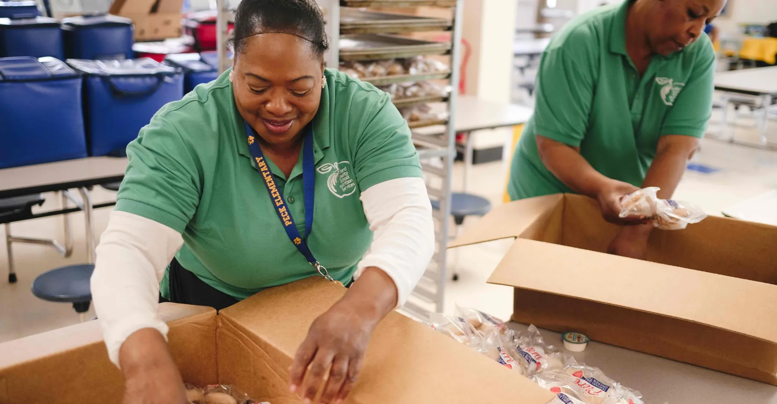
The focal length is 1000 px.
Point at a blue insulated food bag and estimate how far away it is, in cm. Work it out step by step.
Pixel: (124, 99)
Edge pixels: (86, 131), (164, 64)
Apparent size = sqrt((164 - 86)^2 + (131 - 64)^2) = 103 px
Actual size ≈ 39.5 cm
Distance from the camera = focal length * actual size / apparent size = 1000 * 39.5 / 103 = 383.5 cm
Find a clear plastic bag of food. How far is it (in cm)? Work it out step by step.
Pixel: (660, 210)
Edge pixels: (621, 200), (703, 219)
Apparent size = sqrt((703 - 621)^2 + (219 - 200)^2) = 84 px
Actual size ≈ 19.8 cm
Distance from the camera = focal length * actual size / apparent size = 1000 * 19.8 / 84 = 235.7 cm
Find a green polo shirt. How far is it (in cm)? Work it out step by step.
Pixel: (237, 198)
Edge pixels: (116, 205), (419, 163)
Apparent size = sqrt((419 - 116)^2 + (205 - 163)^2) = 306 px
Actual size ≈ 64.3 cm
Distance from the camera = focal length * actual size / apparent size = 1000 * 64.3 / 306 = 210.1 cm
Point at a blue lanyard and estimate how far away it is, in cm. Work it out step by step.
Pixel: (281, 200)
Edge pixels: (247, 123), (328, 279)
Apparent size = sqrt((328 - 247)^2 + (279 - 123)^2) = 176 px
Actual size ≈ 37.1 cm
Distance from the camera = focal length * actual size / apparent size = 1000 * 37.1 / 176 = 210.8 cm
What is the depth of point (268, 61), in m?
1.990
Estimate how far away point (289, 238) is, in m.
2.106
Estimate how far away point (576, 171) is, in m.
2.572
